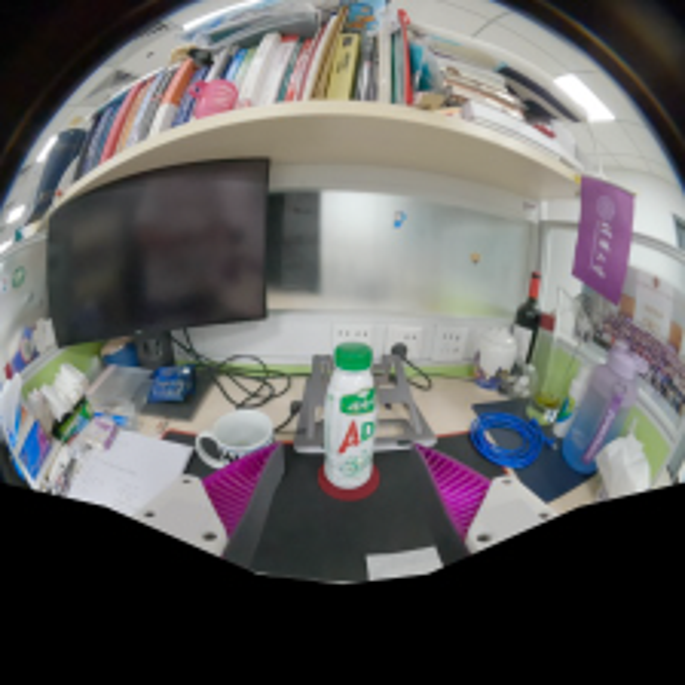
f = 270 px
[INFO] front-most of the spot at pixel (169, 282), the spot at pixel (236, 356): spot at pixel (169, 282)
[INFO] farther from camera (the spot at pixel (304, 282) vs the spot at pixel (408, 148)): spot at pixel (304, 282)
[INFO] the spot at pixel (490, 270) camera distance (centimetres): 56.5
